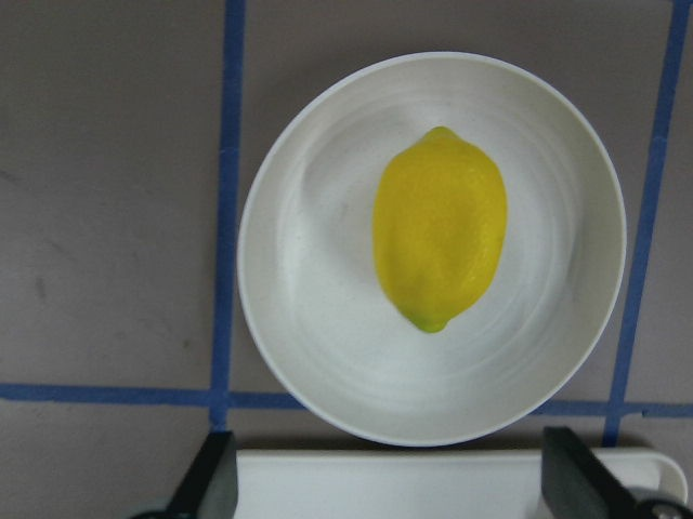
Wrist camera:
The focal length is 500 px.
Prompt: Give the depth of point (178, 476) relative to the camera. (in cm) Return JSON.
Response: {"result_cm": 28.6}

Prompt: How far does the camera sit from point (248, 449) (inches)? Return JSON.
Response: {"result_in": 11.3}

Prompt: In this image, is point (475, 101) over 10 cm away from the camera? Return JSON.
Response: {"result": true}

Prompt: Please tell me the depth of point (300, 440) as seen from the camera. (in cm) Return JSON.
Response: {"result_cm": 29.0}

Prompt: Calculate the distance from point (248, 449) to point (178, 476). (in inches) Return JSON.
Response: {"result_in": 1.7}

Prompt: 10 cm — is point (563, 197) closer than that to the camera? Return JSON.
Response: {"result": false}

